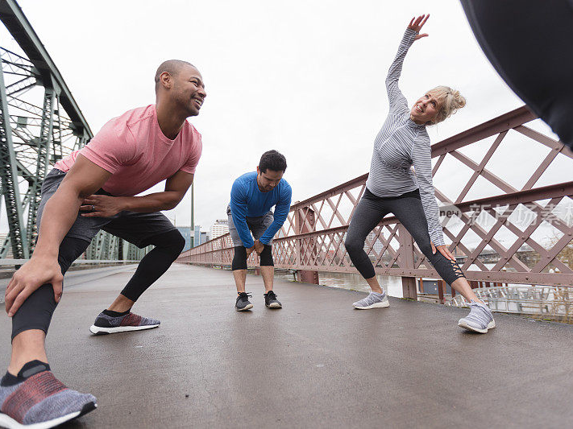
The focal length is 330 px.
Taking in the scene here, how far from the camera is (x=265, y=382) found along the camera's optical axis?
1261mm

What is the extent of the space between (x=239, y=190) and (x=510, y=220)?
7.96ft

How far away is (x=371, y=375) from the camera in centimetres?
129

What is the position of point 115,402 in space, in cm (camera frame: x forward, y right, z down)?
(114, -59, 65)

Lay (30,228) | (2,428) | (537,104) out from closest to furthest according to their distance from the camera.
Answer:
(537,104), (2,428), (30,228)

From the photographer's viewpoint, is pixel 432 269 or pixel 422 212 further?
pixel 432 269

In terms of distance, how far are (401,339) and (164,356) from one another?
1285mm

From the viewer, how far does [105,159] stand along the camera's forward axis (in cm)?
141

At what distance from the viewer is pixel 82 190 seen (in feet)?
4.48

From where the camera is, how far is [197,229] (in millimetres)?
33605

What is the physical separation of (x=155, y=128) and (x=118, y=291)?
4.32m

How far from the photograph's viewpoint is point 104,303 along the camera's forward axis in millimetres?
3759

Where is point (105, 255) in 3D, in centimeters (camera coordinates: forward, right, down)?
(2291, -1256, 285)

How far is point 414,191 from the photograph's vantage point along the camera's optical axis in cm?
267

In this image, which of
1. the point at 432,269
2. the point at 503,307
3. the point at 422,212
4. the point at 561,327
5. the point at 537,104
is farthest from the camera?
the point at 503,307

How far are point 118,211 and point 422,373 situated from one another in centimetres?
163

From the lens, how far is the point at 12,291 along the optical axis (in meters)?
1.14

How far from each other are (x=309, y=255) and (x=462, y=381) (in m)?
5.10

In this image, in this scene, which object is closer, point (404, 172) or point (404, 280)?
point (404, 172)

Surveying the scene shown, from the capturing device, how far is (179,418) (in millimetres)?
999

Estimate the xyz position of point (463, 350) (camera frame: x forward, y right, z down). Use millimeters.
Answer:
(1569, 867, 665)

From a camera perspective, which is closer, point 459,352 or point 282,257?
point 459,352

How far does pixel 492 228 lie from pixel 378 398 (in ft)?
7.90
